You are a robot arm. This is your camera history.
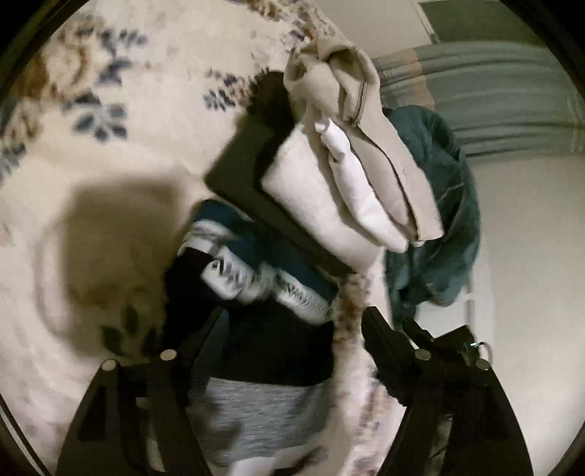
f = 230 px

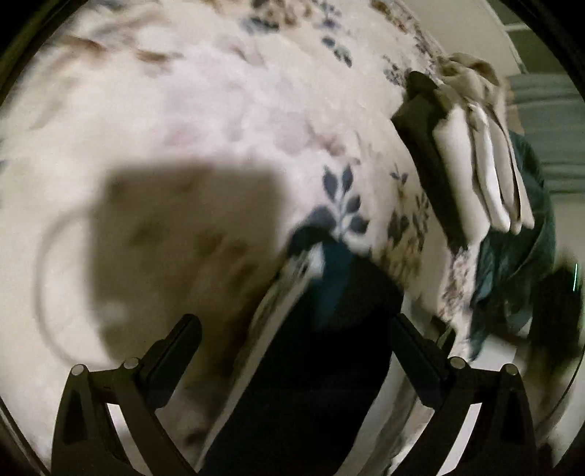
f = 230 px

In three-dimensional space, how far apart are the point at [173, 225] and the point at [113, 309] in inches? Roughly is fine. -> Approx. 2 in
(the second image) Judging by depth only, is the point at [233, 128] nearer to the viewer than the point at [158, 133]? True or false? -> False
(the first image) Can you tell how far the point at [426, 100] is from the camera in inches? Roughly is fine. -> Approx. 42 in
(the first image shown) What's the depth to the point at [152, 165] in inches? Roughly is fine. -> Approx. 7 in
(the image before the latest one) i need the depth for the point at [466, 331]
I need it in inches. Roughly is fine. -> Approx. 9 in
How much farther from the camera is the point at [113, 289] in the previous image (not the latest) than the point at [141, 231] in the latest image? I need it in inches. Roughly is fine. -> 2 in
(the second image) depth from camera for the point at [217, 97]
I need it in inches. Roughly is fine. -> Approx. 4 in
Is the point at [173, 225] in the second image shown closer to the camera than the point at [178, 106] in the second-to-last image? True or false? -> True
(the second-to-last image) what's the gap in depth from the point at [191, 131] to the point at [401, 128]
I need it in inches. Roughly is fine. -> Approx. 18 in
